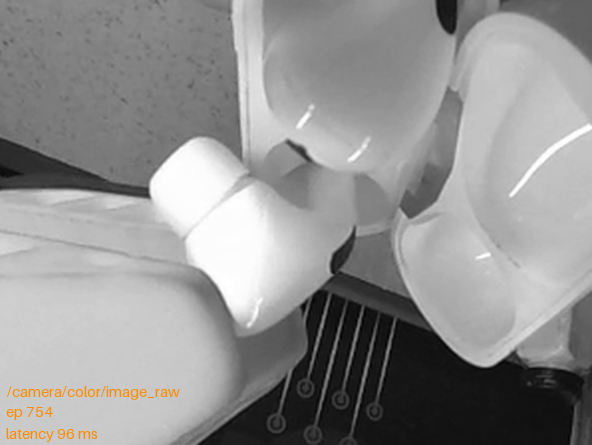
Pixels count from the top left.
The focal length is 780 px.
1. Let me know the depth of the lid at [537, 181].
2.5 inches
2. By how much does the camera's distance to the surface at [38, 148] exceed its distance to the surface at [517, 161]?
21.7 inches
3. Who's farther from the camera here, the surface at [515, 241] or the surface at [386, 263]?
the surface at [386, 263]
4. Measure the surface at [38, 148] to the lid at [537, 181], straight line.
23.4 inches
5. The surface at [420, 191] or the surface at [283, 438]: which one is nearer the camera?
the surface at [420, 191]
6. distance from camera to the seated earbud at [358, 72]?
2.3 inches
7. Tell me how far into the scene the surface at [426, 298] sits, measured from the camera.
3.9 inches
